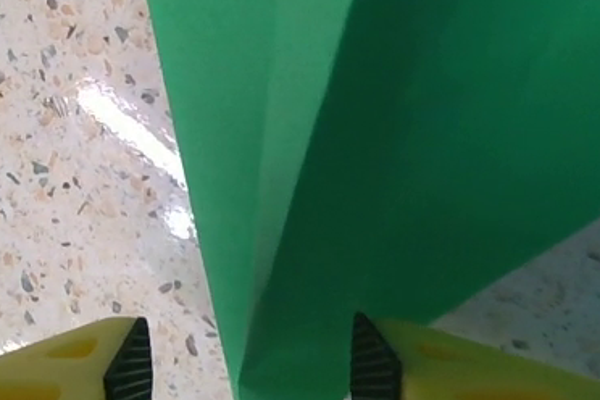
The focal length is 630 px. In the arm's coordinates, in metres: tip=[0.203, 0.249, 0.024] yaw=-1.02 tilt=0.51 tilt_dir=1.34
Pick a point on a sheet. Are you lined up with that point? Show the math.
Sheet: pixel (402, 44)
Going straight down, the gripper lands at: (284, 310)
Error right in the picture ≈ 0.019 m
Error up in the picture ≈ 0.045 m
Picture right, in the arm's axes = (cos(yaw), sin(yaw)) = (cos(-1.02), sin(-1.02)) = (0.523, -0.852)
Picture up, in the arm's axes = (-sin(yaw), cos(yaw)) = (0.852, 0.523)
Move = error right × picture right + error up × picture up = 0.019 × (0.523, -0.852) + 0.045 × (0.852, 0.523) = (0.048, 0.007) m
New position = tip + move = (0.203, 0.249) + (0.048, 0.007) = (0.251, 0.256) m
Length of the move = √(0.048² + 0.007²) = 0.049 m
Lined up (within 0.02 m)? 0.049 ≥ 0.02, so no
